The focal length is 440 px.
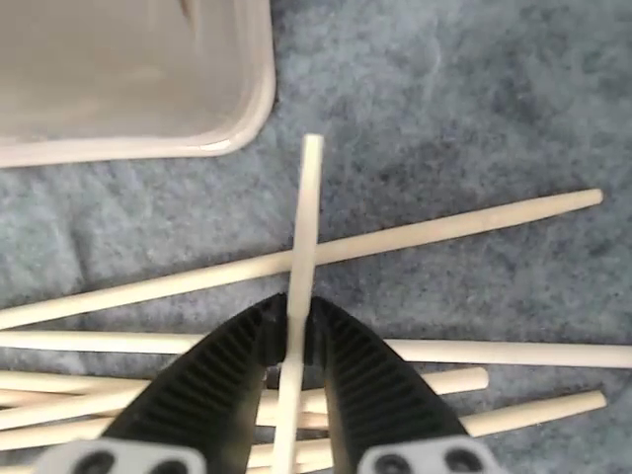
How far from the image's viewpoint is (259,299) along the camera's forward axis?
5.19 inches

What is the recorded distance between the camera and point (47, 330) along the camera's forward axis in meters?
0.141

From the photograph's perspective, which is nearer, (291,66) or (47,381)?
(291,66)

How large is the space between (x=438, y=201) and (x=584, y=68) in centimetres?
4.7

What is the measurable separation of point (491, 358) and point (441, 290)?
0.073 feet

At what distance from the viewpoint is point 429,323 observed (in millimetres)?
126

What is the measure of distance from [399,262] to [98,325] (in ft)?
0.312

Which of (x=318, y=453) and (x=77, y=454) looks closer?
(x=77, y=454)

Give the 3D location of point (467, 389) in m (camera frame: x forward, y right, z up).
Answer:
(0.122, 0.039, -0.042)

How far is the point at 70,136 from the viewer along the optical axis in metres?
0.125

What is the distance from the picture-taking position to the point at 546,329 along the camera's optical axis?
0.122 meters

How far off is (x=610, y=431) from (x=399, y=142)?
9.9 centimetres

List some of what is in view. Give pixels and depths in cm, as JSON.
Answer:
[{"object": "single held chopstick", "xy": [307, 197], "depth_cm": 11.9}]

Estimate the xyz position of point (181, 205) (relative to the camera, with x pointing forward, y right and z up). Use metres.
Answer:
(0.129, -0.042, 0.009)

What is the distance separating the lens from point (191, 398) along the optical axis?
0.089 metres

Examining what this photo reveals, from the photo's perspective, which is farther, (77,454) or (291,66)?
(291,66)

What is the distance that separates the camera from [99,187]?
0.131 metres

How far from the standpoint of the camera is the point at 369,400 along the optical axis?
0.295 feet
